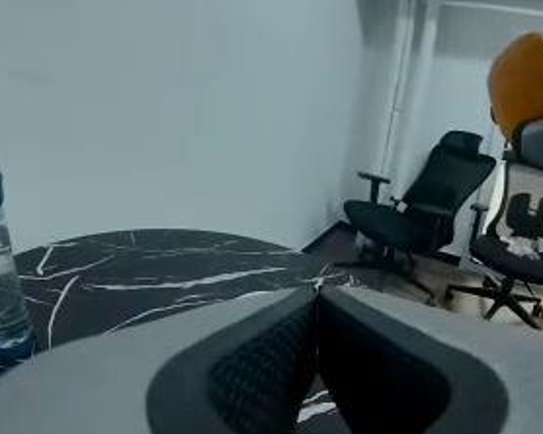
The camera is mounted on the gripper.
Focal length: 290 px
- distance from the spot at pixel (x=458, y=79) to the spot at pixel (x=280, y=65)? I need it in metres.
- It comes to 1.334m.
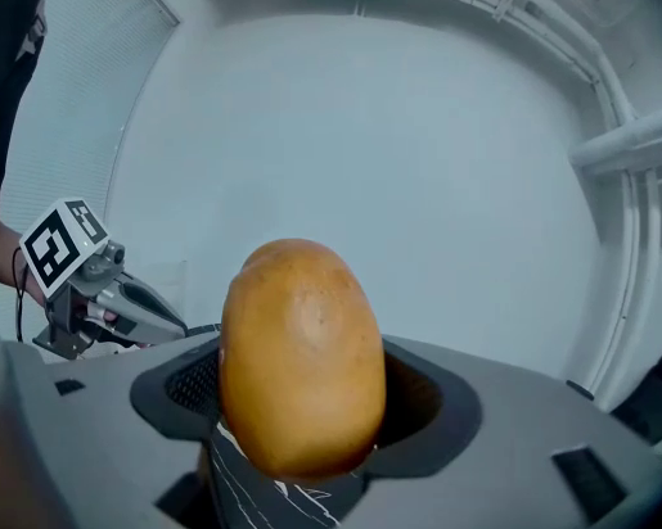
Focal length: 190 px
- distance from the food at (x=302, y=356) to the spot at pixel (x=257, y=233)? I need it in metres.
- It comes to 0.920m.
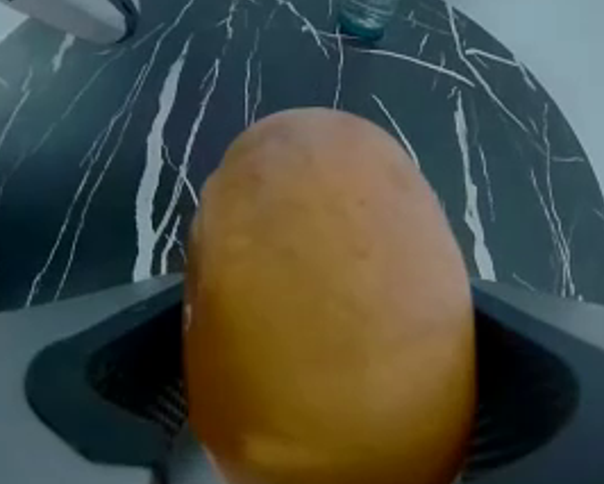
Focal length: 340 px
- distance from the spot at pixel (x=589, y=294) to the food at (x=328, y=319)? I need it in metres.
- It comes to 0.423m.
